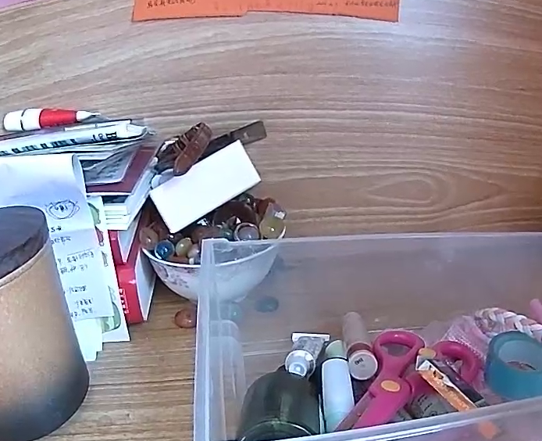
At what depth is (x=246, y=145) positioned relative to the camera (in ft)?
1.302

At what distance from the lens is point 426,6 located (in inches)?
14.19

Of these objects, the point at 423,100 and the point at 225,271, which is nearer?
the point at 225,271

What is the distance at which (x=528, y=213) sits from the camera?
43.9 centimetres

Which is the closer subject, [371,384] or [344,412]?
[344,412]

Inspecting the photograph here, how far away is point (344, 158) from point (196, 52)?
153 millimetres

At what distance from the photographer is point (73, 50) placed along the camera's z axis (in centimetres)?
35.2

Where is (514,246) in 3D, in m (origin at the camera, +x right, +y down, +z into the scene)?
(0.168, 0.013, 0.304)

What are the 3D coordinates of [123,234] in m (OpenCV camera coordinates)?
(-0.098, 0.006, 0.310)

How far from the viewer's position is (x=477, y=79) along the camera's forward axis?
0.386 metres

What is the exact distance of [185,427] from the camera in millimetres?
250

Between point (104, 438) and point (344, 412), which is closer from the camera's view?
point (344, 412)

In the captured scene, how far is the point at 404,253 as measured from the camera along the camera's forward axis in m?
0.298

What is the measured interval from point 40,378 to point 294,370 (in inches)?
5.53

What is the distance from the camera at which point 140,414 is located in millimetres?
260

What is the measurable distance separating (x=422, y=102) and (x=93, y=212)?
276mm

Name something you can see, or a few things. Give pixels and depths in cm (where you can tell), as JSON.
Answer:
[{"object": "clear plastic bin", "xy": [243, 381]}, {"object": "dark green bottle", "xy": [278, 409], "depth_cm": 19.8}, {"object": "teal tape roll", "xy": [518, 363], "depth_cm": 21.8}]

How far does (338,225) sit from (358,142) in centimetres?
7.7
